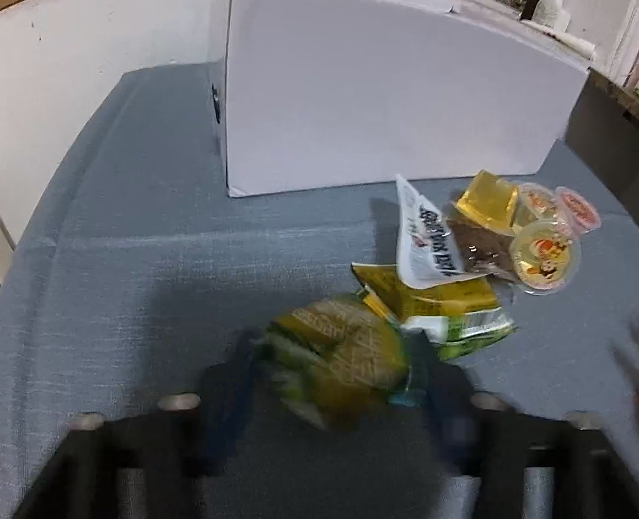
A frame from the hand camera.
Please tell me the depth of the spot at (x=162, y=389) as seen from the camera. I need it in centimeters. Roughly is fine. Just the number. 12
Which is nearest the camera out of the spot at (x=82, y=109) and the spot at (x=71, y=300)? spot at (x=71, y=300)
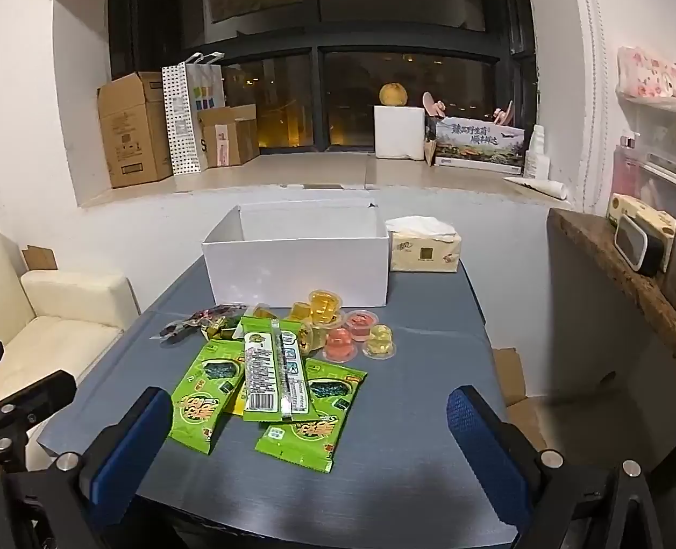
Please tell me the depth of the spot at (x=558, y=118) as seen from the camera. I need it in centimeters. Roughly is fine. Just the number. 69
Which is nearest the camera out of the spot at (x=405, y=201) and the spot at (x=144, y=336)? spot at (x=144, y=336)
